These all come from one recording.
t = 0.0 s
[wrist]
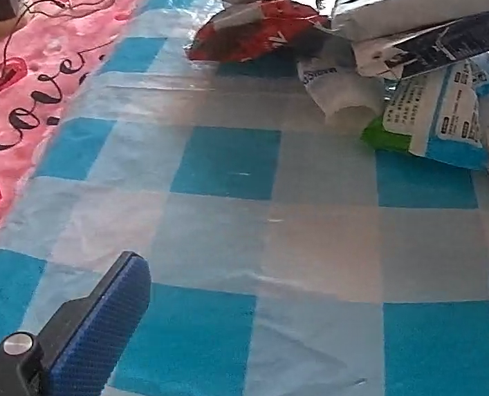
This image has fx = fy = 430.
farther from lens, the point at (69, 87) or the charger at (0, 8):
charger at (0, 8)
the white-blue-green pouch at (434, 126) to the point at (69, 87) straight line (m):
0.438
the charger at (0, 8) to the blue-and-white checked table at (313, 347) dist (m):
0.738
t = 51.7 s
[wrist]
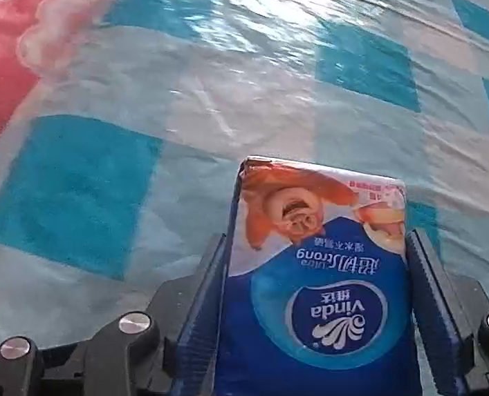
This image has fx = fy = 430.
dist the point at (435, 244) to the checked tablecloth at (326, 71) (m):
0.098
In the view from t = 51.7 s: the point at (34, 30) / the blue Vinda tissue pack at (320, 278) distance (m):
0.290
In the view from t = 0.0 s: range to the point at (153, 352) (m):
0.179
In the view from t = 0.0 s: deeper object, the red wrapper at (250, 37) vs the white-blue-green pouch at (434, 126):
red wrapper
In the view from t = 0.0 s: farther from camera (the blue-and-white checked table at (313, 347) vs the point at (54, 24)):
point at (54, 24)
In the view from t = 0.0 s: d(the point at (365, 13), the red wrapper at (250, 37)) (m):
0.083
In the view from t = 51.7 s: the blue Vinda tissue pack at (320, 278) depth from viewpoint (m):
0.107
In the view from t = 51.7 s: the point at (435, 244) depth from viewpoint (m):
0.159
